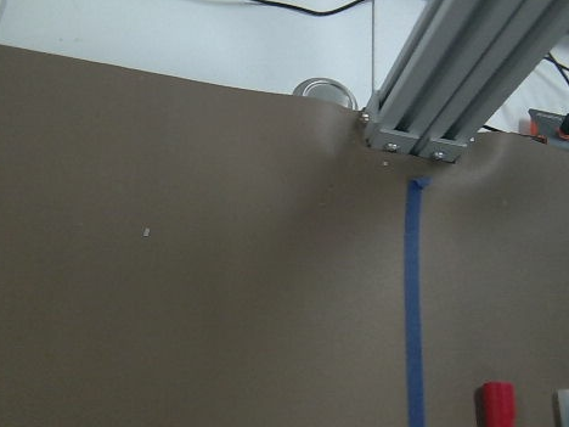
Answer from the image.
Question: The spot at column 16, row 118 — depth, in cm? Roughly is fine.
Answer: about 34 cm

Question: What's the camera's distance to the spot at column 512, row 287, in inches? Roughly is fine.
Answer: about 14 in

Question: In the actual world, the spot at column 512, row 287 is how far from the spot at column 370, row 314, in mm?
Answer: about 102 mm

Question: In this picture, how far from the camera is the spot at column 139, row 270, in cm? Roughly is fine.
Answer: about 32 cm

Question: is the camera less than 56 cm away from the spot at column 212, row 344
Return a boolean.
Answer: true

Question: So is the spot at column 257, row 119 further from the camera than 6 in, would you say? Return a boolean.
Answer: true

